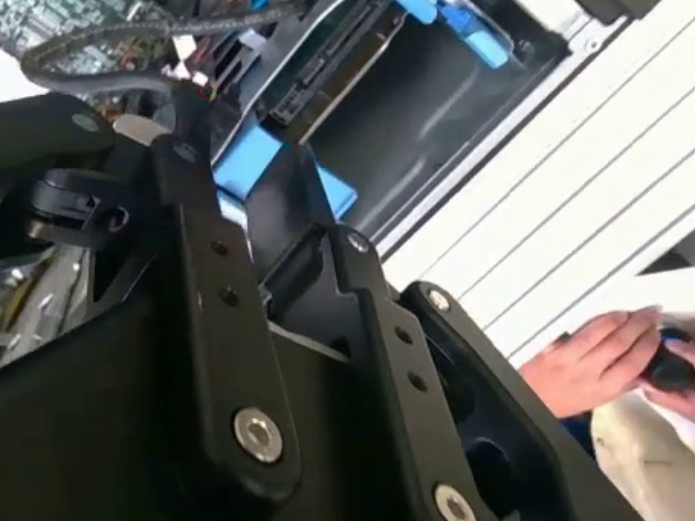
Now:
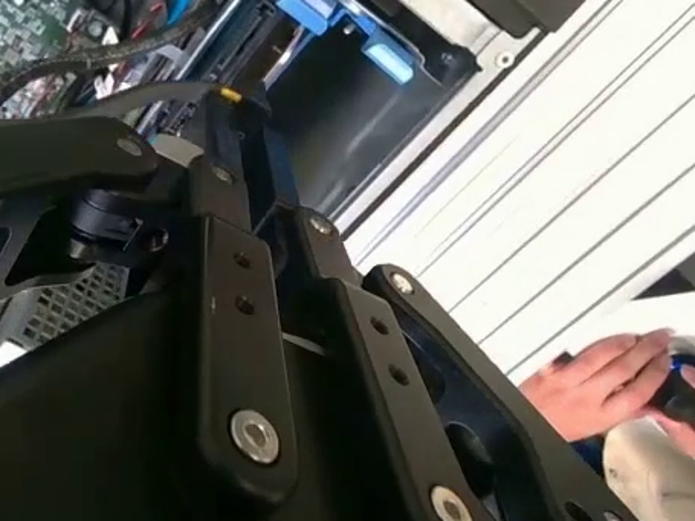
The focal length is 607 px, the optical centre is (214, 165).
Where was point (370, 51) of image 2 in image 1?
[470, 38]
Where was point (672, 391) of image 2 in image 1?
[660, 363]
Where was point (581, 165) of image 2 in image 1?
[596, 150]
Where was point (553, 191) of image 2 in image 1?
[570, 174]
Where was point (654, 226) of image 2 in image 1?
[659, 206]
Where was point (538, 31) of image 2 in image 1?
[625, 18]
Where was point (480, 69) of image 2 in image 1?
[570, 54]
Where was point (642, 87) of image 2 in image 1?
[654, 77]
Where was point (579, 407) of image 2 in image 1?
[576, 382]
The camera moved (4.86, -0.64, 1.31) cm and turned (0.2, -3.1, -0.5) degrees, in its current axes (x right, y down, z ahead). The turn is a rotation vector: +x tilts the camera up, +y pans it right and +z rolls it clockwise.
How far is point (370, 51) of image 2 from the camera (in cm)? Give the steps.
In image 1: (470, 38)
Lens distortion: small
Corrected for the turn = (470, 38) rotated by (-0.2, 3.1, 0.5) degrees = (511, 40)
Parallax in x = 511 − 370 = 141 px
Pixels from centre = 511 − 214 = 297 px
Depth = (focal length × move right − pixels from centre × move ahead) ÷ parallax = (607 × 4.86 − 297 × 1.31) ÷ 141 = (2950.02 − 389.07) ÷ 141 = 2560.95 ÷ 141 = 18.2 cm
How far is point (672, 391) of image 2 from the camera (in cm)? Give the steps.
In image 1: (660, 363)
Lens distortion: too large to triangulate
Estimated depth ≈ 54.2 cm
